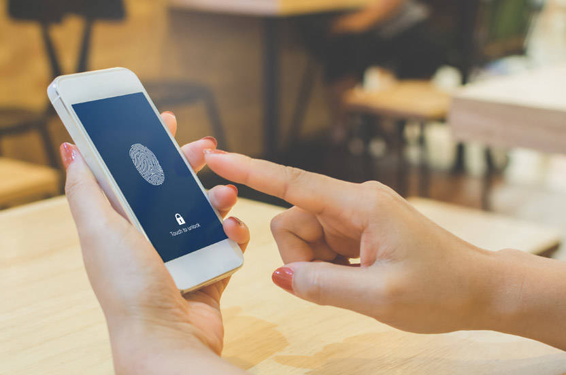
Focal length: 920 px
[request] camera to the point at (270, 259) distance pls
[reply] Roughly 0.525 meters
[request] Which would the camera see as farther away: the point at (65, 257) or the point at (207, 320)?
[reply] The point at (65, 257)
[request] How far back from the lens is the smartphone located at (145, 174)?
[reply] Roughly 0.439 meters
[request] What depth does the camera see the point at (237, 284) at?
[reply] Roughly 0.493 meters
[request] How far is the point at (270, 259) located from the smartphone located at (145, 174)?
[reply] Roughly 0.114 meters
